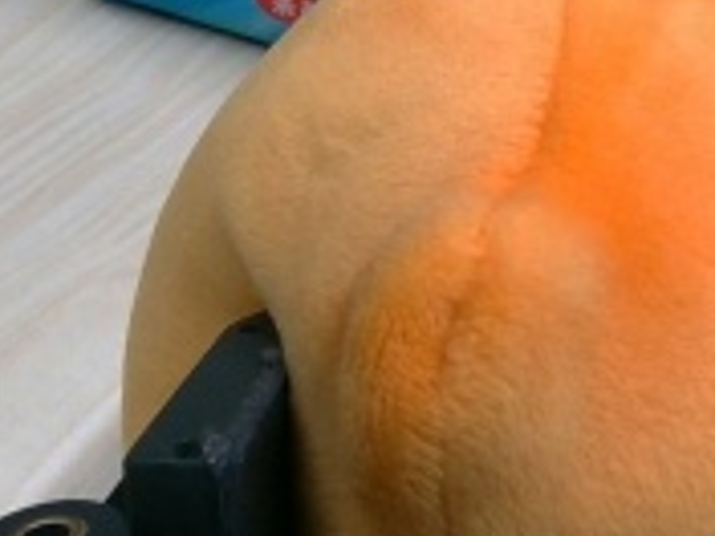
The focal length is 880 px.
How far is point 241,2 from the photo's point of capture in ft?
0.967

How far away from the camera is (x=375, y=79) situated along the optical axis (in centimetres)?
8.3

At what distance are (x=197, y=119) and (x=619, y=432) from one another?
0.777ft

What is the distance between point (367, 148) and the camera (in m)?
0.081

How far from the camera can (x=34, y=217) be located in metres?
0.249

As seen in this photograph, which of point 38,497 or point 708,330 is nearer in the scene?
point 708,330

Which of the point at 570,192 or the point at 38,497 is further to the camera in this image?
the point at 38,497

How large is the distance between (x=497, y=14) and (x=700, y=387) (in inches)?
1.52

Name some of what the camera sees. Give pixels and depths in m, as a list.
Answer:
- orange plush toy (546, 347): 0.067 m

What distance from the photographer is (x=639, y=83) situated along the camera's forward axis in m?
0.074

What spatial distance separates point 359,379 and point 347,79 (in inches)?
1.17

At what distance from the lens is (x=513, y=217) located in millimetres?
71

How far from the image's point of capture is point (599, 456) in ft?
0.214

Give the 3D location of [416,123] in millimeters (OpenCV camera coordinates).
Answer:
(5, -13, 79)

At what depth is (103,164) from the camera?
26.6cm

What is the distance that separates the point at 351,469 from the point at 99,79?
0.802ft

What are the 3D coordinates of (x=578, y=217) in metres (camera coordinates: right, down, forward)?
(0.018, -0.004, 0.070)

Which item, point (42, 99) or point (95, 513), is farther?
point (42, 99)
